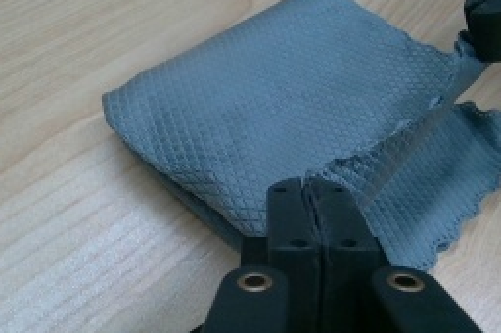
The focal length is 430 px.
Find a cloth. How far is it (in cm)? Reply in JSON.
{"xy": [310, 96], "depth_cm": 14.8}
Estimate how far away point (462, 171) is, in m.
0.167
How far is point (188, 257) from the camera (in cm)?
13.7
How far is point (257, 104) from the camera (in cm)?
14.1
